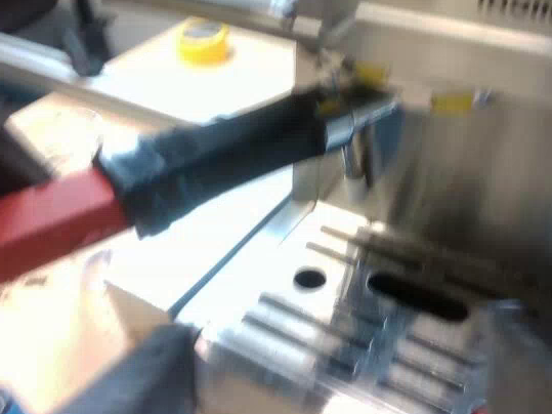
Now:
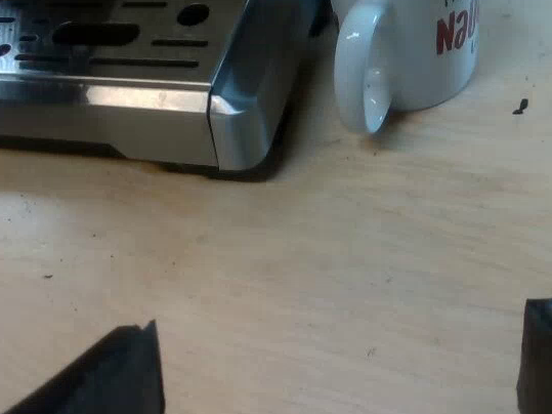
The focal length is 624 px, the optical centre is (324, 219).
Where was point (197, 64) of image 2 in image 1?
out of view
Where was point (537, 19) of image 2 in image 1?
out of view
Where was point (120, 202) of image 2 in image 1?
out of view
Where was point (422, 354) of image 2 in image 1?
out of view
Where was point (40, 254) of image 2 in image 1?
out of view
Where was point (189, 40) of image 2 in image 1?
out of view
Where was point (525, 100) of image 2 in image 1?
out of view
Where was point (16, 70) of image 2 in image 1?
out of view
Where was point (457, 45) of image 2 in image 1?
out of view
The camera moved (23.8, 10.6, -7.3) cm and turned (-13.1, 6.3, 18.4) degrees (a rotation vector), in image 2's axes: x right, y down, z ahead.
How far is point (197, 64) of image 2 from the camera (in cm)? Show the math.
Match in image 1: out of view, so can't triangulate
Depth by eye ≈ 33.3 cm
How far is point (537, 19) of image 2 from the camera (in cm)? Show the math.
Match in image 1: out of view, so can't triangulate
Depth by eye ≈ 39.0 cm
